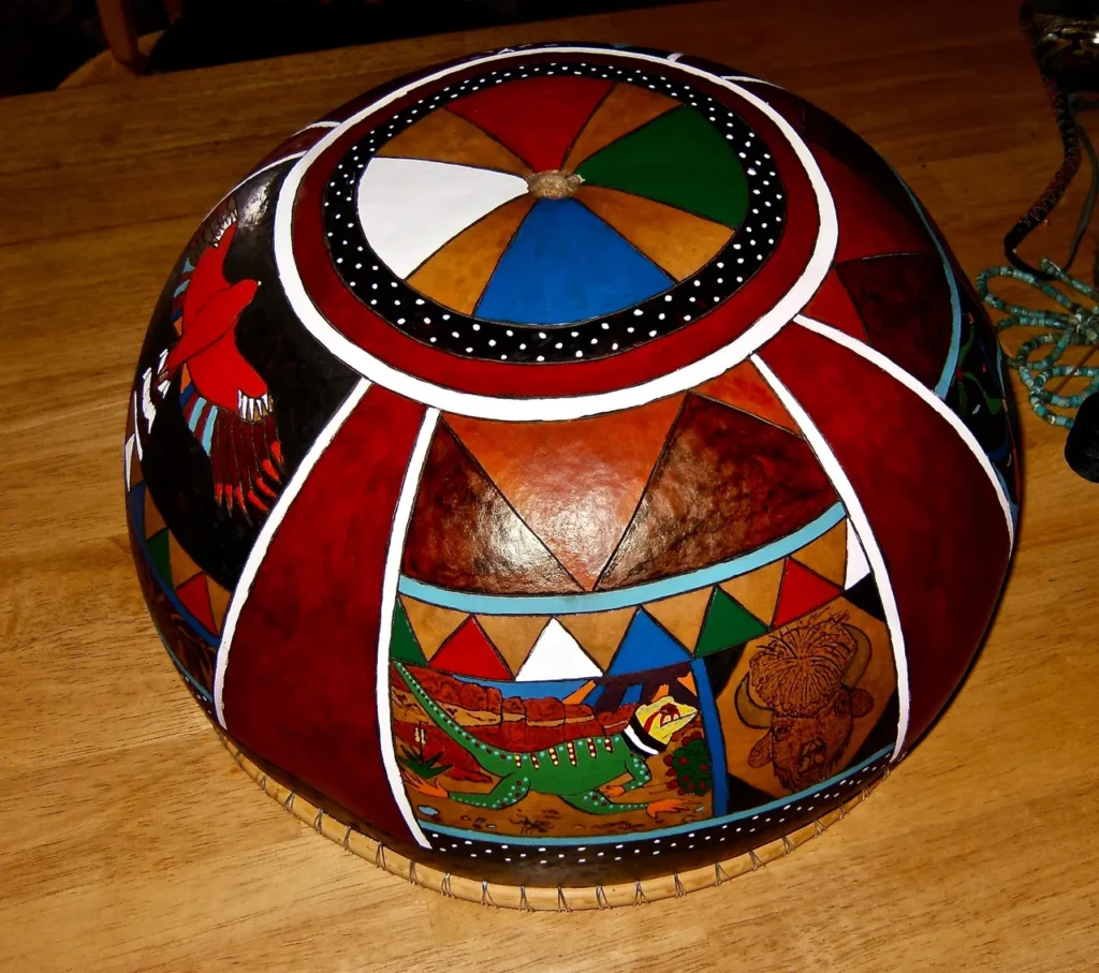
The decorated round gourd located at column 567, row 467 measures 35.0 cm across.
